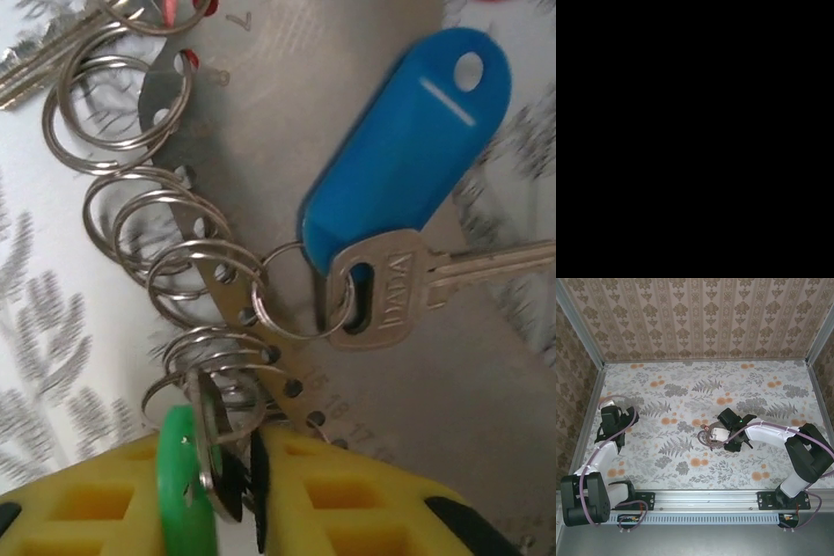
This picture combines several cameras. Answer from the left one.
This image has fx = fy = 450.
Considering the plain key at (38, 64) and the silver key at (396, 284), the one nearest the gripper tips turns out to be the silver key.
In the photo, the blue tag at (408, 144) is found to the right of the gripper.
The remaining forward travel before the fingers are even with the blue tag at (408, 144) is 1.5 cm.
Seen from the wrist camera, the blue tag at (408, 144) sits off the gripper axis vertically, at 5.9 cm up.
